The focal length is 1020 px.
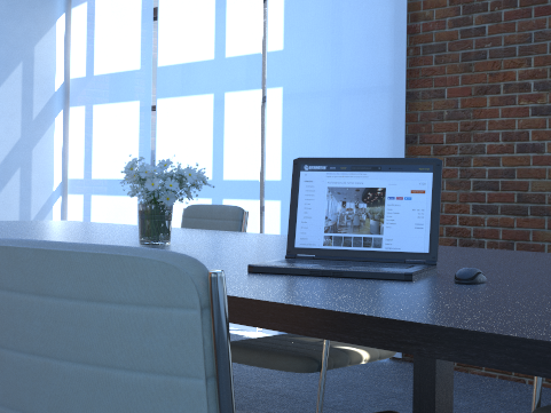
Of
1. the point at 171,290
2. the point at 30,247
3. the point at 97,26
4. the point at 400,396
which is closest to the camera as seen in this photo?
the point at 171,290

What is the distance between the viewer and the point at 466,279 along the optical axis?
2.19m

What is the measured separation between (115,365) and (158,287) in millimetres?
144

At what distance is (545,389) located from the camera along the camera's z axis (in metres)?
5.32

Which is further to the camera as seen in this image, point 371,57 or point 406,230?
point 371,57

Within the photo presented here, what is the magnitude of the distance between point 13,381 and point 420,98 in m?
4.67

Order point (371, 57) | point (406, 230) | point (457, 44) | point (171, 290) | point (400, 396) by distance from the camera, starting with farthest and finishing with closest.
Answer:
point (371, 57), point (457, 44), point (400, 396), point (406, 230), point (171, 290)

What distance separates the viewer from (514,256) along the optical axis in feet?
10.5

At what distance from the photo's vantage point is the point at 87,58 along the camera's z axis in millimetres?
8504

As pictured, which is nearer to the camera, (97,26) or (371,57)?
(371,57)

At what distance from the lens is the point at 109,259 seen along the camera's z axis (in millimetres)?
1401

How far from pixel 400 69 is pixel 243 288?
13.7 ft

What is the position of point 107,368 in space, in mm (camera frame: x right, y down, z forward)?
(-239, 230, 1437)

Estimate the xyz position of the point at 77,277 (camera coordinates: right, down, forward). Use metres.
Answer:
(-0.28, 0.10, 1.44)

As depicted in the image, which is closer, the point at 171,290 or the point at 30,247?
the point at 171,290

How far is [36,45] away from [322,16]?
318 cm

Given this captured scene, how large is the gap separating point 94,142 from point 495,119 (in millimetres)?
3914

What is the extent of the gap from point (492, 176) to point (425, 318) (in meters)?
4.15

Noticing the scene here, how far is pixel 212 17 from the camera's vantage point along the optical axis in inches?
286

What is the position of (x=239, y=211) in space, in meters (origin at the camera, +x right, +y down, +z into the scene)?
(-0.18, 0.02, 4.99)

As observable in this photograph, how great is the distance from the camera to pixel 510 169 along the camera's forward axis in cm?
553

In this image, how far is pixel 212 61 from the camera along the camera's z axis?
7.28 meters

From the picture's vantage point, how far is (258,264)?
2373 millimetres
